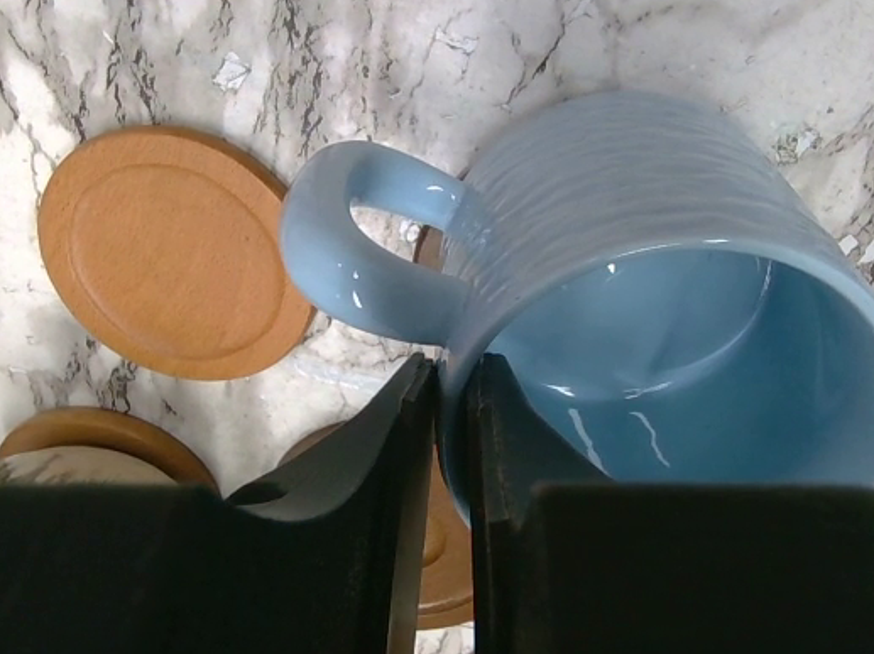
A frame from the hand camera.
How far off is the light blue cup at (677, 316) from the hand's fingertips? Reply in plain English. roughly 7.1 centimetres
